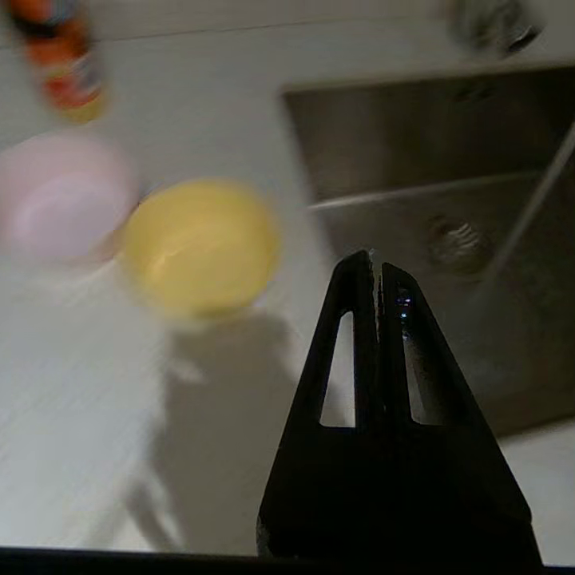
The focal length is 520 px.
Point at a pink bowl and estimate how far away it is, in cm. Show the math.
Position in the image: (57, 196)
Opposite edges: (27, 258), (84, 131)
Apparent size = √((84 − 27)² + (258 − 131)²) = 139 px
Physical size ≈ 12.2 cm
Distance from the camera = focal length × physical size ÷ apparent size = 520 × 12.2 ÷ 139 = 45.6 cm
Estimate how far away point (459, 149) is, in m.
0.698
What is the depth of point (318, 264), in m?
0.462
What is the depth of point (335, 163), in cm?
66.6
